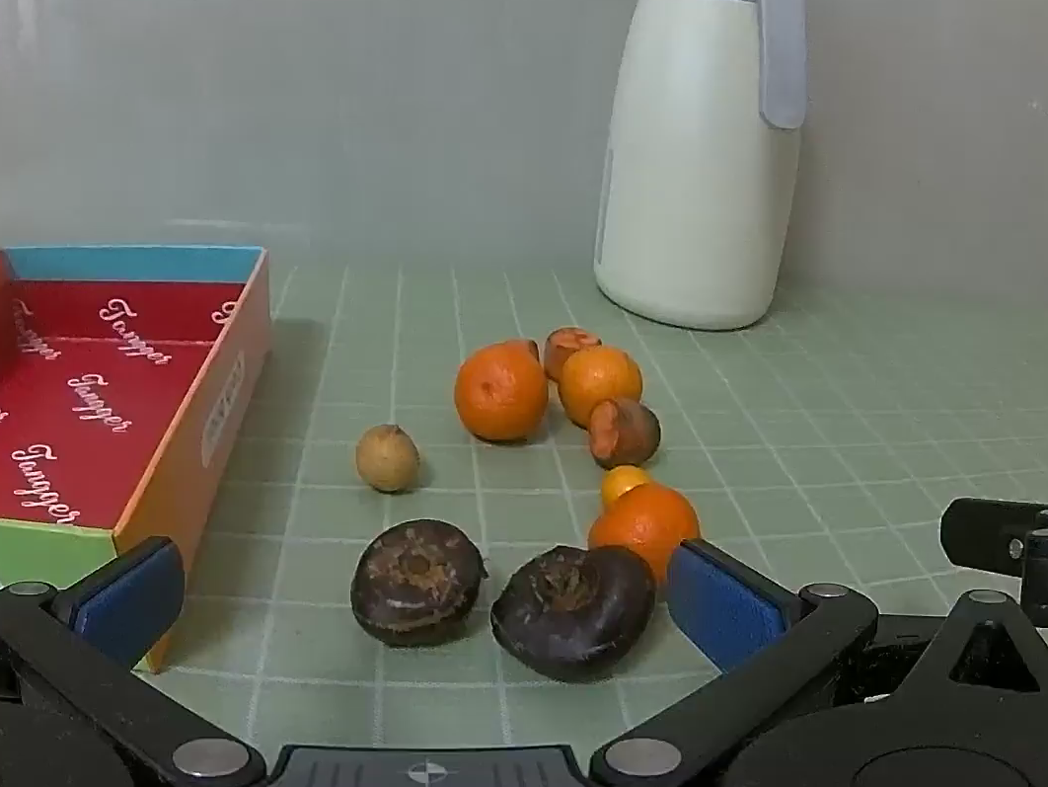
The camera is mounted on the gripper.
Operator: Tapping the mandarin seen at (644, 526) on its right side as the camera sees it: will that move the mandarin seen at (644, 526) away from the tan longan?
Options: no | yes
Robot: no
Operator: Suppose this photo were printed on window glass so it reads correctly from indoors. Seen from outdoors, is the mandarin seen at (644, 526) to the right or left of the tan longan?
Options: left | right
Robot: left
